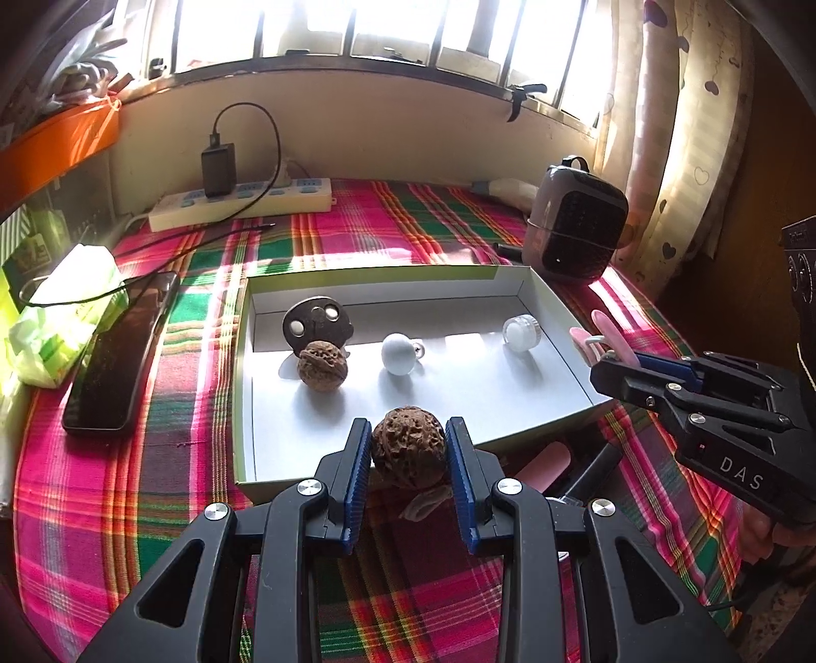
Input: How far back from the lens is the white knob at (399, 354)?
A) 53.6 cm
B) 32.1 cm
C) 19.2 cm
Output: C) 19.2 cm
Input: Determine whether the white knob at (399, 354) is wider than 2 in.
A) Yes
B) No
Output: B) No
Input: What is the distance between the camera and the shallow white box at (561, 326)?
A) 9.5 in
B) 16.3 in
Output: A) 9.5 in
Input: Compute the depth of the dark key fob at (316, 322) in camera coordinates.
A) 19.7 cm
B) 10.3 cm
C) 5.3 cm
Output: A) 19.7 cm
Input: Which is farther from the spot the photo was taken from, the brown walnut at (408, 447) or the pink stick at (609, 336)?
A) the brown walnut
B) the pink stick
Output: B) the pink stick
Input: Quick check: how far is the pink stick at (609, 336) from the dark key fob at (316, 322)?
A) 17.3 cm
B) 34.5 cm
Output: A) 17.3 cm
